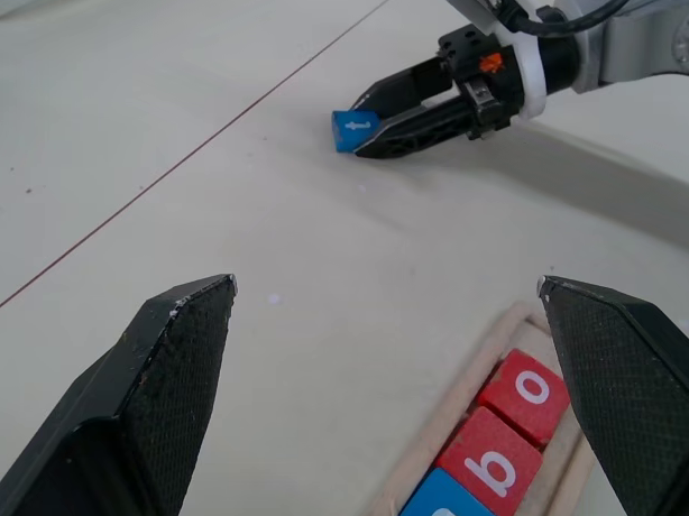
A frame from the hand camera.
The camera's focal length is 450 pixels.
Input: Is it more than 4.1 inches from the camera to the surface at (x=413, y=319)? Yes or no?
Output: Yes
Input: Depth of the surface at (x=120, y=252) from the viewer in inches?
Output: Around 8 inches
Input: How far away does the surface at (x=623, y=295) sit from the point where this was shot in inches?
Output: Around 3 inches
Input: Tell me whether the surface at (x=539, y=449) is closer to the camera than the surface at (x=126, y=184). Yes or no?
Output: Yes
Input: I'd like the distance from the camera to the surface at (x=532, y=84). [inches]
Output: Around 9 inches
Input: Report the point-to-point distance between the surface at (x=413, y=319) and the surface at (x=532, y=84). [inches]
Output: Around 6 inches
